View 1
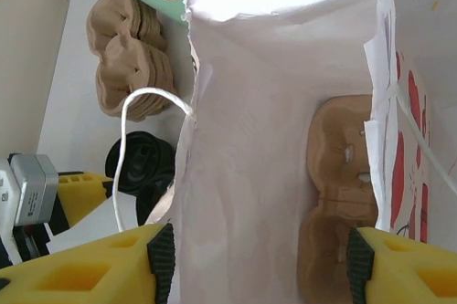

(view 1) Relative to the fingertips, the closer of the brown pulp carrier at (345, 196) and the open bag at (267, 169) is the open bag.
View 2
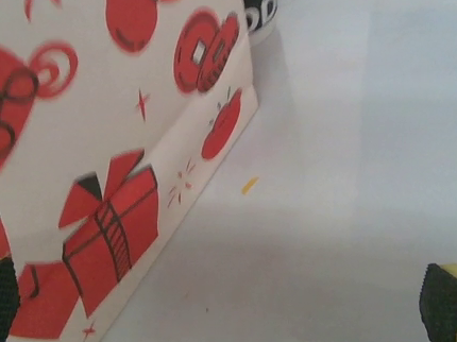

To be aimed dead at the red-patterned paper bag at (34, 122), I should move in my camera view up.
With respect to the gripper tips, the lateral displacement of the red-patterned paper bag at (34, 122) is 4.8 cm left.
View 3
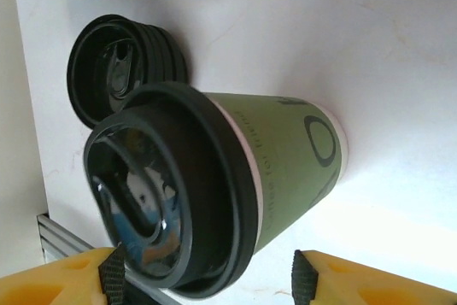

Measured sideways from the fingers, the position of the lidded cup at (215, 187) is 0.2 cm right.
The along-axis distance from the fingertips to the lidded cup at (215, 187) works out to 2.3 cm.
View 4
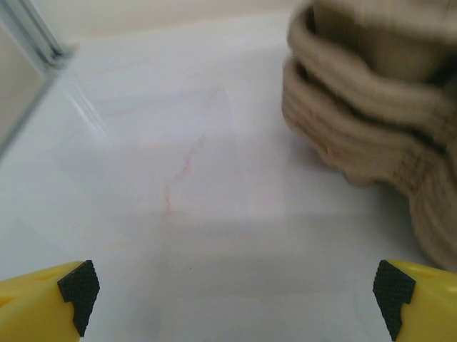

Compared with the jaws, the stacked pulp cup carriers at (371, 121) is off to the right.
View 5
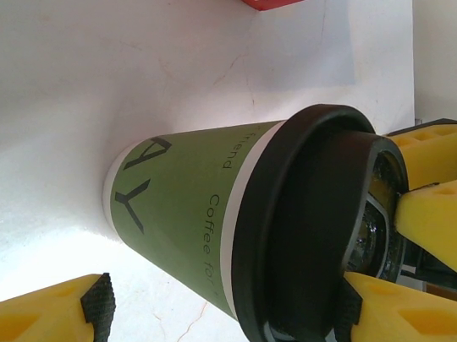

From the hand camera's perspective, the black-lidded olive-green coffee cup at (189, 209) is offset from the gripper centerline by 1.3 cm up.
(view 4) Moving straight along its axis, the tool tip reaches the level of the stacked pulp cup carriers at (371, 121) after 6.0 cm.
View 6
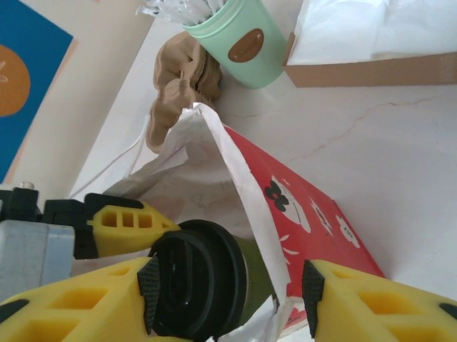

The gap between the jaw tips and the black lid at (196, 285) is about 9.3 cm.
